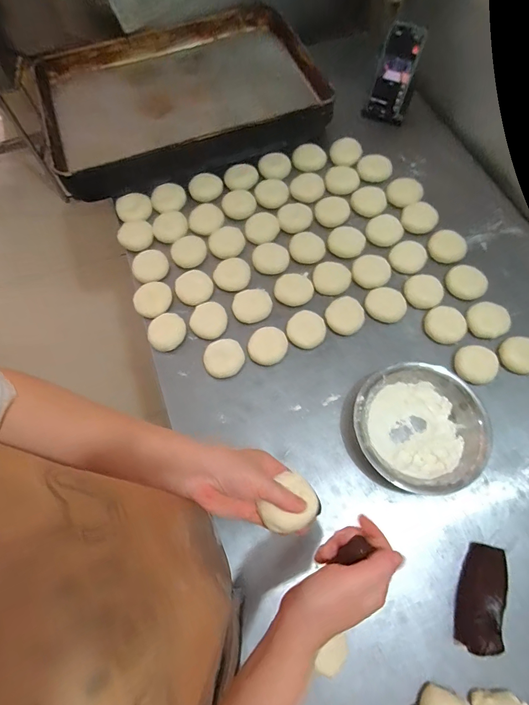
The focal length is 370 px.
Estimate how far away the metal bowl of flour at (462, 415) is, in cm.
56.3
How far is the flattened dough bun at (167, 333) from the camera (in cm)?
65.2
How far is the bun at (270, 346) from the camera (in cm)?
63.5
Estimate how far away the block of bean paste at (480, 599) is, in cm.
48.8
